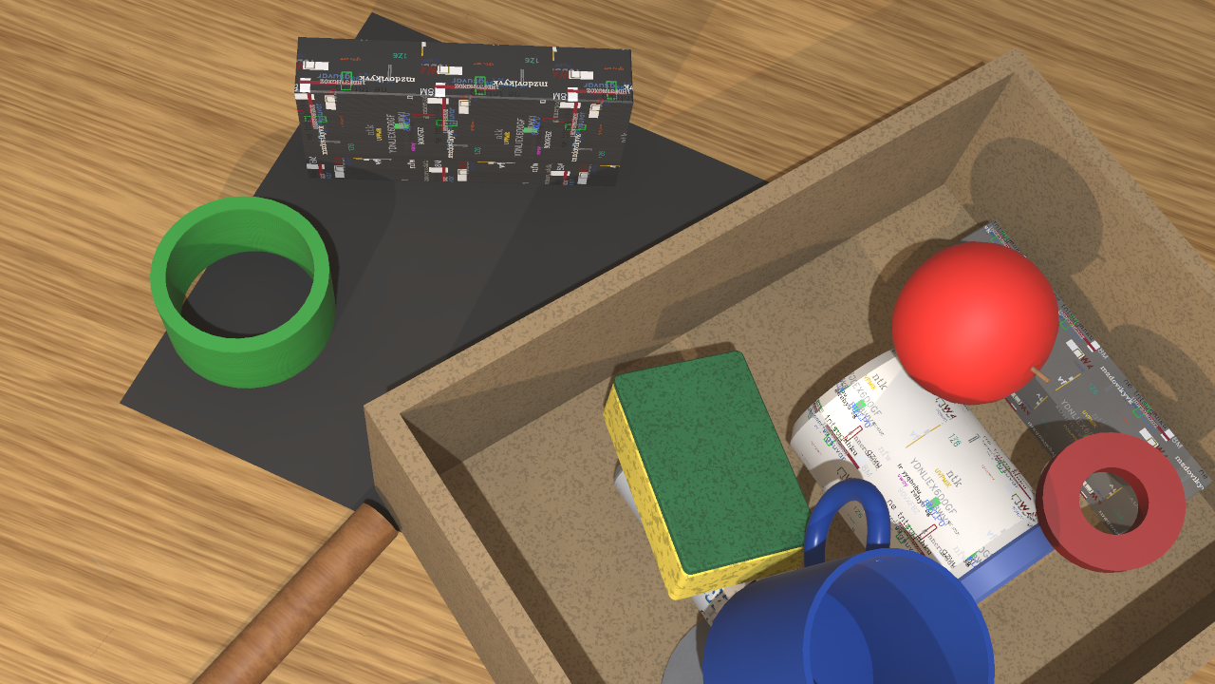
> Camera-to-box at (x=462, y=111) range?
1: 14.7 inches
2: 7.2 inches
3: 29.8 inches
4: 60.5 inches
3
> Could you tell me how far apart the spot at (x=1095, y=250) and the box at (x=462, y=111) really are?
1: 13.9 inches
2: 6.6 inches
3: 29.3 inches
1
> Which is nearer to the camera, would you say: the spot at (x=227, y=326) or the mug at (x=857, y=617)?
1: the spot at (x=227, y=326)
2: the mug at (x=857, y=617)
2
